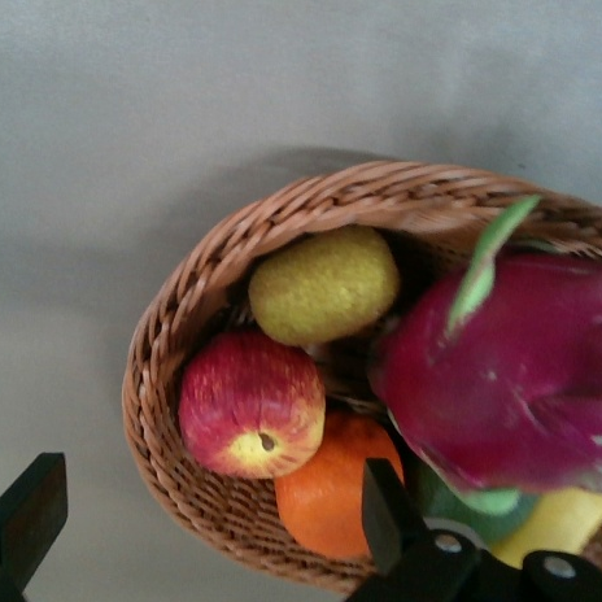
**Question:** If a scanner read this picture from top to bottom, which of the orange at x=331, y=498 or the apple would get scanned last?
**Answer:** the orange

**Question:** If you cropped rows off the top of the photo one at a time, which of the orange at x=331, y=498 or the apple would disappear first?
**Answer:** the apple

